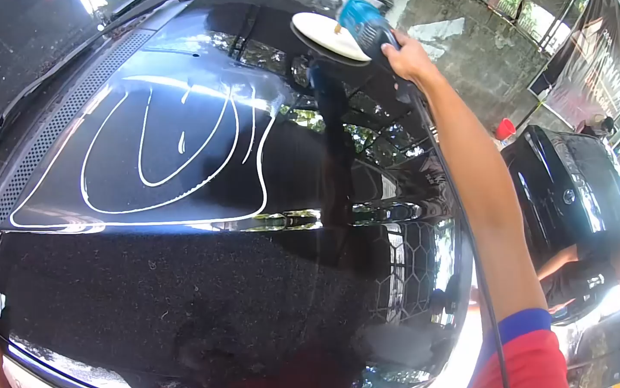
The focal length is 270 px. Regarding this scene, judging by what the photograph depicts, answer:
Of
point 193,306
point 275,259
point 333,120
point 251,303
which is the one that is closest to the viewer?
point 193,306

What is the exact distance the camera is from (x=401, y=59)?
365 millimetres

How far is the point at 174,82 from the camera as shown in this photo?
0.352m

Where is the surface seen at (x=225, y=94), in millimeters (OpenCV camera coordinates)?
(-131, -154, 378)

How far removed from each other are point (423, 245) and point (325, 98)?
1.949 feet

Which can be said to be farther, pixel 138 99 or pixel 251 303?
pixel 138 99

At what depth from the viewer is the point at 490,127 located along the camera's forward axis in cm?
277.4

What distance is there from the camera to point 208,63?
1.323ft

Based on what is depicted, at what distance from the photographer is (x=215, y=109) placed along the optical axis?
1.180 feet

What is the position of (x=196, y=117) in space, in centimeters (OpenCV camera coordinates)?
(-16.1, -10.8, 34.1)

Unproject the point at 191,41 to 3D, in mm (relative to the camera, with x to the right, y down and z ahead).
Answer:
(-230, -297, 419)

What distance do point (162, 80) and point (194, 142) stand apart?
140 millimetres

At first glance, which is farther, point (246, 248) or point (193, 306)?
point (246, 248)

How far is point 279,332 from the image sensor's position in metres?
0.258

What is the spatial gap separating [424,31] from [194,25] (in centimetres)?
233.0

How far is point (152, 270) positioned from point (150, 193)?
9.4 cm

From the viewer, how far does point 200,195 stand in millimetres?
298

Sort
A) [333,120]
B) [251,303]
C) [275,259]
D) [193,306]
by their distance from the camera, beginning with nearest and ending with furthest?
[193,306], [251,303], [275,259], [333,120]

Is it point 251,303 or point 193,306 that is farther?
point 251,303

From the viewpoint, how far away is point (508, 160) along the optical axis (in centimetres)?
151.1

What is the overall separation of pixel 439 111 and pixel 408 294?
0.664 metres

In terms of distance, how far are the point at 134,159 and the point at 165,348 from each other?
226 millimetres

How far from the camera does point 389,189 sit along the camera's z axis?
1539 millimetres
